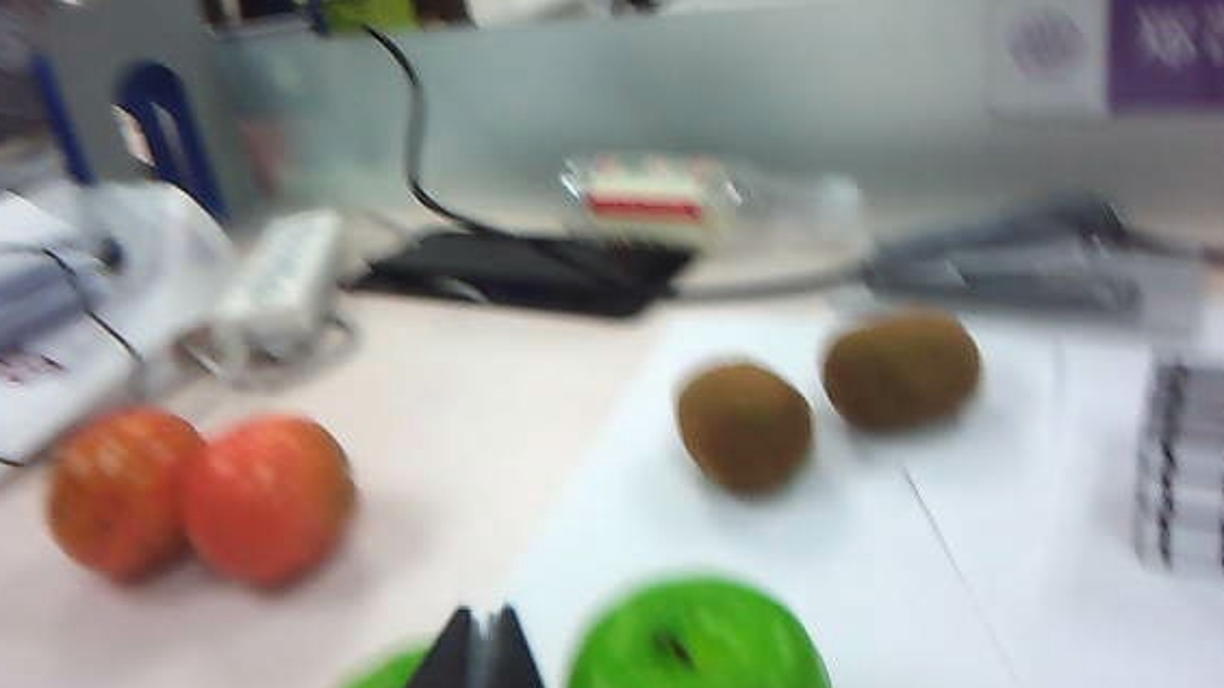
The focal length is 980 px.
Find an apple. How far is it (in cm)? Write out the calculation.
Position in the image: (695, 669)
Edge pixels: (574, 669), (825, 669)
Size in pixels = 825 - 574 = 251 px
Physical size: about 7.3 cm
Distance from the camera = focal length * physical size / size in pixels = 980 * 7.3 / 251 = 28.5 cm
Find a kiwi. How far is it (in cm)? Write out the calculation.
Position in the image: (743, 419)
Edge pixels: (687, 387), (798, 466)
Size in pixels = sqrt((798 - 687)^2 + (466 - 387)^2) = 136 px
Physical size: about 6.0 cm
Distance from the camera = focal length * physical size / size in pixels = 980 * 6.0 / 136 = 43.2 cm
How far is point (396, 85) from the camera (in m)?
0.84
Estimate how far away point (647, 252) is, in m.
0.68
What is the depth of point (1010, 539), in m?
0.39
